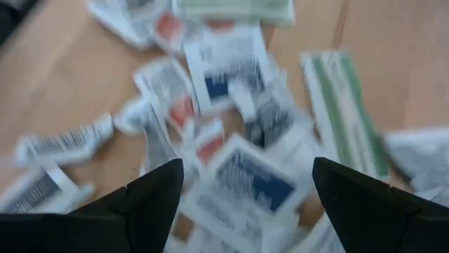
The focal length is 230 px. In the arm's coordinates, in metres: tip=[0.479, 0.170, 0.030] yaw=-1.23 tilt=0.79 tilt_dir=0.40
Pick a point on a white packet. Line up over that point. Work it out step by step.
White packet: pixel (44, 192)
Where the gripper would land: (247, 171)
Error right in the picture ≈ -0.114 m
Error up in the picture ≈ -0.010 m
Picture right, in the arm's axes = (cos(yaw), sin(yaw)) = (cos(-1.23), sin(-1.23)) = (0.334, -0.942)
Picture up, in the arm's axes = (-sin(yaw), cos(yaw)) = (0.942, 0.334)
Move = error right × picture right + error up × picture up = -0.114 × (0.334, -0.942) + (-0.010) × (0.942, 0.334) = (-0.047, 0.104) m
Target = tip + move = (0.479, 0.170) + (-0.047, 0.104) = (0.432, 0.274) m
Distance to move = √((-0.047)² + 0.104²) = 0.114 m
Lined up to begin with (within 0.02 m)? 0.114 ≥ 0.02, so no
